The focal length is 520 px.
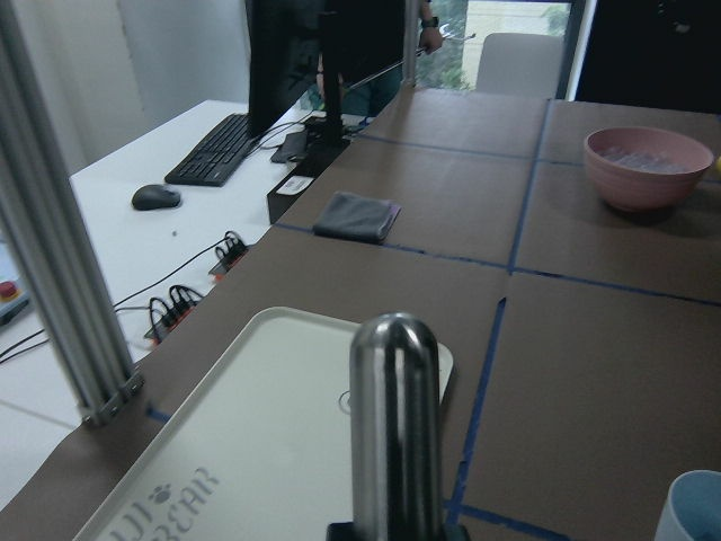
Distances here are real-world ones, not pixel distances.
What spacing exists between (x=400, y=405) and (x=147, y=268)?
1.040 metres

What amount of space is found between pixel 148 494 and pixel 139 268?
65.8 centimetres

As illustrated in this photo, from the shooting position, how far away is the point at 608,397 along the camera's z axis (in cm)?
56.1

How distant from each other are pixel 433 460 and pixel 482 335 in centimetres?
54.4

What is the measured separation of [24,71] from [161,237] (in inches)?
30.95

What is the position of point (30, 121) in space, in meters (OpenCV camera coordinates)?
(-0.259, -0.120, 0.410)

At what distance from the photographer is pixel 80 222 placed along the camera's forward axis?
471mm

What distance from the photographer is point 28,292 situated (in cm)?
45.9

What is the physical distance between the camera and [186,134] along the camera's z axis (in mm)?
1634

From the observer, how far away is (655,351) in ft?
2.009

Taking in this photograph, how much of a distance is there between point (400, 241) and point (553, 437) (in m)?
0.380

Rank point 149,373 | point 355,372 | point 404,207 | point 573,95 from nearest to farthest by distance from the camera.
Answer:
point 355,372, point 149,373, point 404,207, point 573,95

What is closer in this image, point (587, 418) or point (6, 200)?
point (6, 200)

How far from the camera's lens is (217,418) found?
1.807ft

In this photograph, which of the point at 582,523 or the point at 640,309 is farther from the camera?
the point at 640,309

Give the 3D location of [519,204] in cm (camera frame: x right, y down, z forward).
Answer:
(26.9, -11.7, 88.9)

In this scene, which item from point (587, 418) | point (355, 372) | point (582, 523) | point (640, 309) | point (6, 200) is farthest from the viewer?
point (640, 309)

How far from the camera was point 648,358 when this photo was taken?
60.3 cm

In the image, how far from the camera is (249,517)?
464 millimetres

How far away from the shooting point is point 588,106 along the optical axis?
125.2 centimetres

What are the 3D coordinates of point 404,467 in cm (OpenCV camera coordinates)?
(0.9, 4.0, 10.9)

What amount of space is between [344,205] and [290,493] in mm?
513

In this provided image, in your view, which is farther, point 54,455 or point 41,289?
point 54,455
